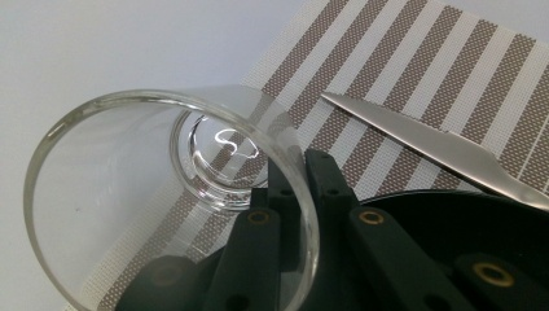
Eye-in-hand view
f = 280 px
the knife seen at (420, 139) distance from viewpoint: 0.16 metres
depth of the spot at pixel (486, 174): 0.15 metres
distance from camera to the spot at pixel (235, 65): 0.19 metres
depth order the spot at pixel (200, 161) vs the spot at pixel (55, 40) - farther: The spot at pixel (55, 40)
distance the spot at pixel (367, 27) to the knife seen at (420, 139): 0.08 metres
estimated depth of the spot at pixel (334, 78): 0.18 metres
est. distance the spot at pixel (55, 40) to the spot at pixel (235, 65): 0.14 metres
